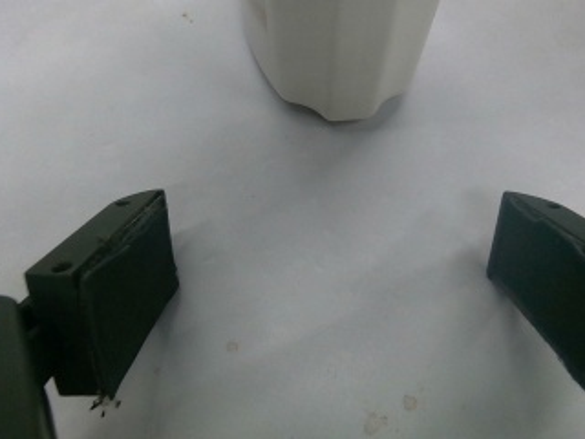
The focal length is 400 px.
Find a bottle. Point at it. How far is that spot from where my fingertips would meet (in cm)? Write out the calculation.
Where the fingertips would meet: pixel (342, 226), depth ≈ 11.2 cm
Bottle: pixel (335, 48), depth ≈ 9.7 cm
Ahead = object depth - fingertip depth = 9.7 - 11.2 = -1.5 cm
Right of the fingertips ≈ -0.3 cm
Down from the fingertips ≈ -4.4 cm
Straight-line distance = sqrt(ahead^2 + right^2 + down^2) = sqrt((-1.5)^2 + (-0.3)^2 + (-4.4)^2) = 4.7 cm
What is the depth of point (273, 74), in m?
0.116
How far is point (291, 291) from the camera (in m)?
0.100
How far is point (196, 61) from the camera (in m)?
0.131
